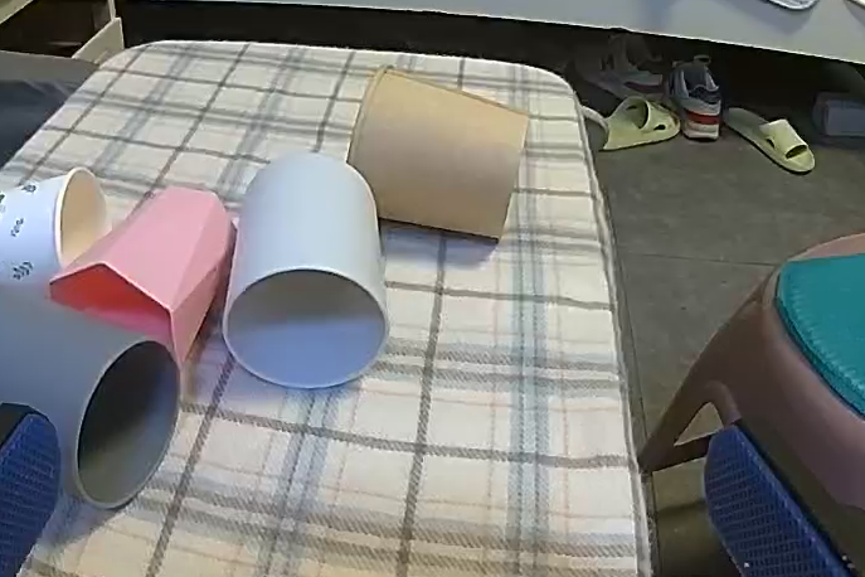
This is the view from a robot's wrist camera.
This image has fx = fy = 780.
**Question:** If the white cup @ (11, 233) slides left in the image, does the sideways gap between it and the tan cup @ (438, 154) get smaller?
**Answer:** no

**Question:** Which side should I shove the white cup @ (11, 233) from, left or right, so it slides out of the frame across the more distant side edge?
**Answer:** left

